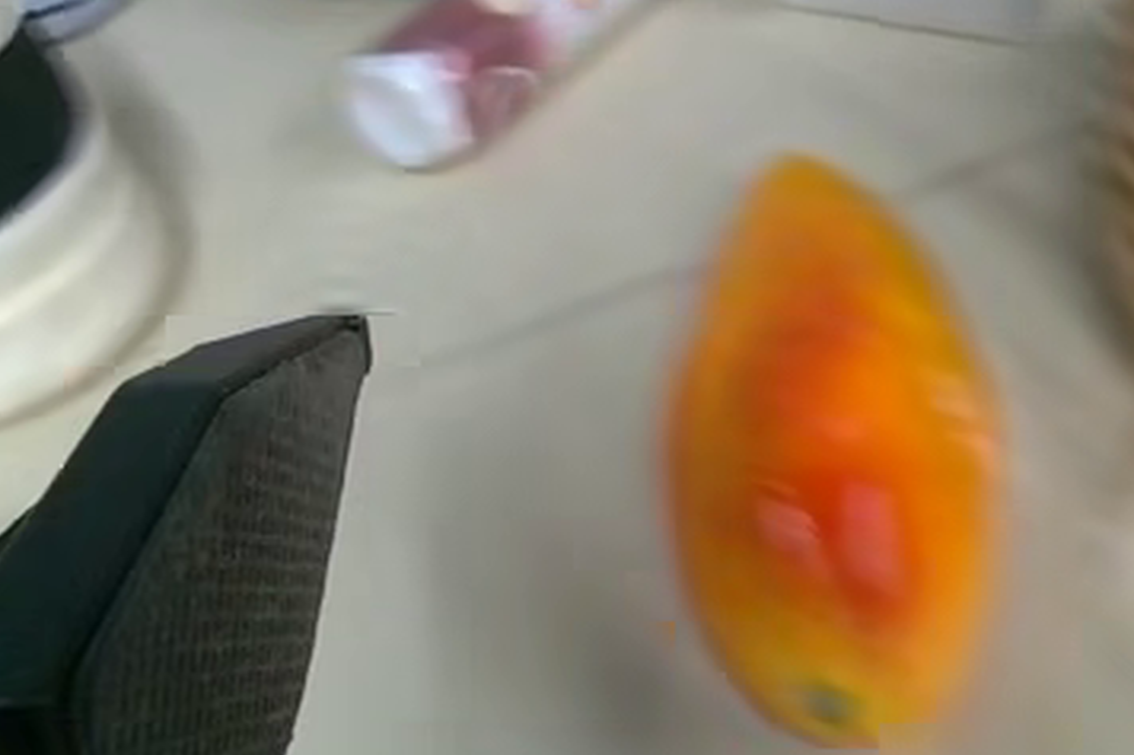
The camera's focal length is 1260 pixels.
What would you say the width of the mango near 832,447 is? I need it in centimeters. 5.3 centimeters.
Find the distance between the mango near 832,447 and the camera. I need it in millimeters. 178 millimeters.
